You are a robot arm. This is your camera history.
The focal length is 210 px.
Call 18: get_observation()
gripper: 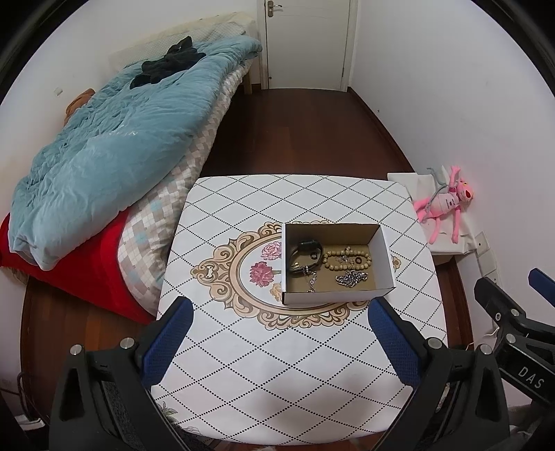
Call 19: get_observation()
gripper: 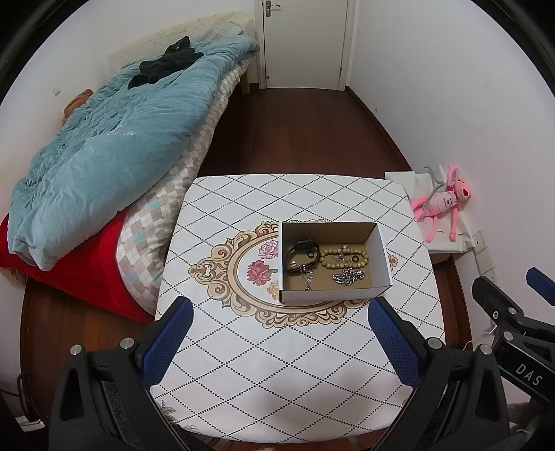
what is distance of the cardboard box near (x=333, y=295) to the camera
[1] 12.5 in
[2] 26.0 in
1
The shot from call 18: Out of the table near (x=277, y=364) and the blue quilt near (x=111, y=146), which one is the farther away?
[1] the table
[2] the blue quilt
2
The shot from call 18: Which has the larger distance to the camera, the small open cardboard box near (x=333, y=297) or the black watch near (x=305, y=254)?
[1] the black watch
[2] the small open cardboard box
1
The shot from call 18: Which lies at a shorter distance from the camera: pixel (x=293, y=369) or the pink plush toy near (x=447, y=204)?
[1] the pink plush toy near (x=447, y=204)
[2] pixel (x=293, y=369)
2
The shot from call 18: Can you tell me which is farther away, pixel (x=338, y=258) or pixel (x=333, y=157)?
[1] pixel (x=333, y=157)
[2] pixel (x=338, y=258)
1
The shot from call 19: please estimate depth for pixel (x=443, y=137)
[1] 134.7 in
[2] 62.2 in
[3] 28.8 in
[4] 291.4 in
3
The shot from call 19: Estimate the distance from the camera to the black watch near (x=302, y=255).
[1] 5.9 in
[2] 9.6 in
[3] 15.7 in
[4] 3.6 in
3
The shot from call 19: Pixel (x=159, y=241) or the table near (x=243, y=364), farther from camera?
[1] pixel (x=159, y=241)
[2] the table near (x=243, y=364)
1
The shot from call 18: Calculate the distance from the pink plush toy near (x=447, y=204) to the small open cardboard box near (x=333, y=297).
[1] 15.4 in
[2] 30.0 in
2
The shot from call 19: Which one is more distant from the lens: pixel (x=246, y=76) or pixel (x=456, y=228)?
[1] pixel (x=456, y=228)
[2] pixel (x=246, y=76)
2
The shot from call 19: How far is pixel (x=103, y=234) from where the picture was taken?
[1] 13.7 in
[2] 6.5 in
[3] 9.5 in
1
